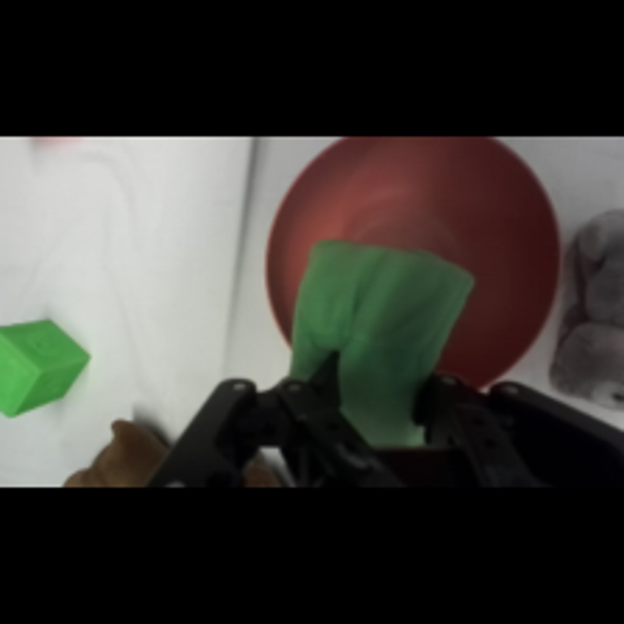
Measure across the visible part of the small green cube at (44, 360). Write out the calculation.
Physical span ~ 7.2 cm
Opposite edges: (44, 321), (44, 402)
Span in pixels = 402 - 321 = 81 px
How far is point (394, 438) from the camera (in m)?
0.137
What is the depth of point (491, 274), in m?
0.230
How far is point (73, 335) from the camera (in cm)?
31.7
